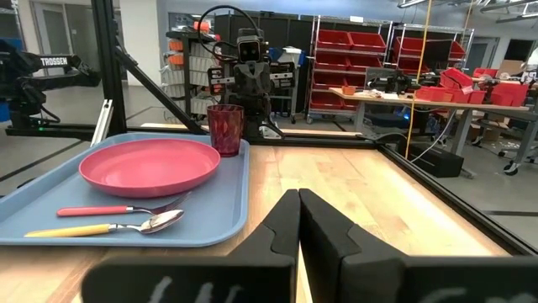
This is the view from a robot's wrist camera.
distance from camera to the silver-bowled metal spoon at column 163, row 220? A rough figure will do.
About 36 centimetres
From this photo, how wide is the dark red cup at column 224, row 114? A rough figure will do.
About 8 centimetres
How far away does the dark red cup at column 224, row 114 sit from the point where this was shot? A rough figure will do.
About 60 centimetres
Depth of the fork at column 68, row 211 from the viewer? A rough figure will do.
About 38 centimetres
